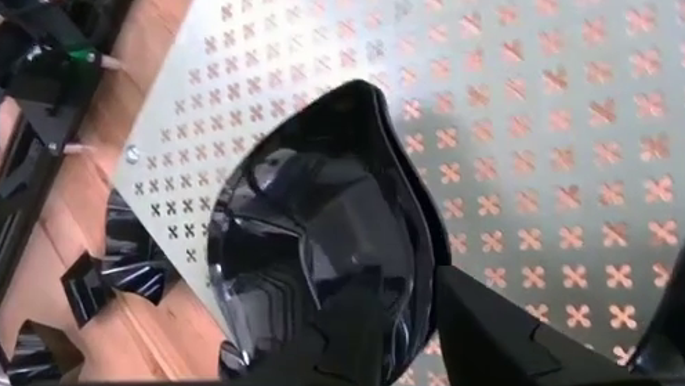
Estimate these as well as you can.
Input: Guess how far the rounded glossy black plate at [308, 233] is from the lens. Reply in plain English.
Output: The camera is 5.3 inches from the rounded glossy black plate at [308, 233].
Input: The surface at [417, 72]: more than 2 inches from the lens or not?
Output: Yes.
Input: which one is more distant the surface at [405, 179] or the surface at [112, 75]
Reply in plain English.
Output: the surface at [112, 75]
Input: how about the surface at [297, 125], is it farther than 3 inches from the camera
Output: Yes.
